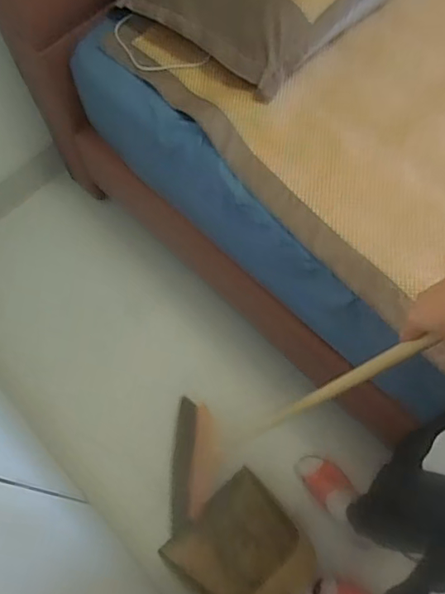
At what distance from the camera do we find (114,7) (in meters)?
1.058

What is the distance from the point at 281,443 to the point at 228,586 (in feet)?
1.129

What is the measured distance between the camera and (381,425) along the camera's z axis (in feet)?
3.500

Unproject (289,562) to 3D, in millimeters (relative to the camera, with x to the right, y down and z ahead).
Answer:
(139, 561, 1086)

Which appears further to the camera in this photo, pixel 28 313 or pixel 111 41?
pixel 28 313

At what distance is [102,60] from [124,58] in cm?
4.9

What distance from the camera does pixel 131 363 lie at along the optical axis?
1552 mm

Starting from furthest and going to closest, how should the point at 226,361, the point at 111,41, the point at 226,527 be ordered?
1. the point at 226,361
2. the point at 226,527
3. the point at 111,41

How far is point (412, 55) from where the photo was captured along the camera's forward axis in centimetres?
103.1

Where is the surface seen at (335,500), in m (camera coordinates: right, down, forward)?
(0.244, 0.450, 1.151)

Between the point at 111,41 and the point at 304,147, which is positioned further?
the point at 111,41

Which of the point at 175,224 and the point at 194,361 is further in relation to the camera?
the point at 194,361

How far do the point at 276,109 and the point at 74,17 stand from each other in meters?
0.506

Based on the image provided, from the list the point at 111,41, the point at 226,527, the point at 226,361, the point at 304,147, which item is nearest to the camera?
the point at 304,147

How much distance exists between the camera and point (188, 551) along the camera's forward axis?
117.0cm

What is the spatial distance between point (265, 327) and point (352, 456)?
340mm

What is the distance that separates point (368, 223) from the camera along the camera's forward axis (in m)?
0.869

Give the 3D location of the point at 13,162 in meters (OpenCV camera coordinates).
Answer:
(-0.621, -0.393, 1.516)

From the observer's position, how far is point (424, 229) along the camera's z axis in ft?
2.828

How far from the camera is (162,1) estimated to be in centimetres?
100.2

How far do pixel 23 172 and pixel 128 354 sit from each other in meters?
0.625

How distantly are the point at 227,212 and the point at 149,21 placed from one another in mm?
424

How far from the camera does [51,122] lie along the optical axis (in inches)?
52.41
